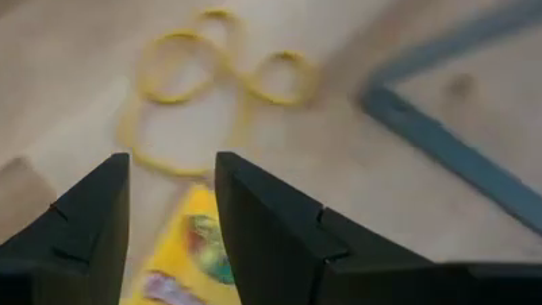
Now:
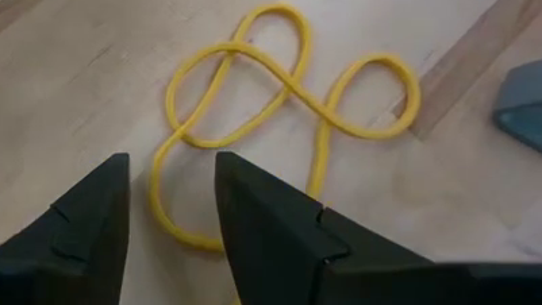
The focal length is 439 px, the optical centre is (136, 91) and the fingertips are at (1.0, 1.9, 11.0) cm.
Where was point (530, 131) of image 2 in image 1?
[383, 112]
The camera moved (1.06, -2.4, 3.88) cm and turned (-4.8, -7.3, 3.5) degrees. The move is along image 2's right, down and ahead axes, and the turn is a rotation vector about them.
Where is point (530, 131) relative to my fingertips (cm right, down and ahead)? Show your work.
Match in image 1: (383, 112)
Lens distortion: small
Without the rotation = (383, 112) rotated by (4.8, 7.3, -3.5) degrees = (463, 57)
Parallax in y = 57 − 131 = -74 px
Pixels from centre = 57 − 91 = -34 px
Depth = (focal length × move down − pixels from centre × move ahead) / parallax = (439 × (-2.4) − (-34) × 3.88) / (-74) = (-1053.6 − (-131.92)) / (-74) = -921.68 / (-74) = 12.5 cm
Right of the camera ≈ 11.4 cm
Down from the camera ≈ 1.1 cm
From the fingertips = (right, down, depth) − fingertips = (11.4, 1.1, 12.5) − (1.0, 1.9, 11.0) = (10.4, -0.8, 1.5) cm
Between the fingers? no
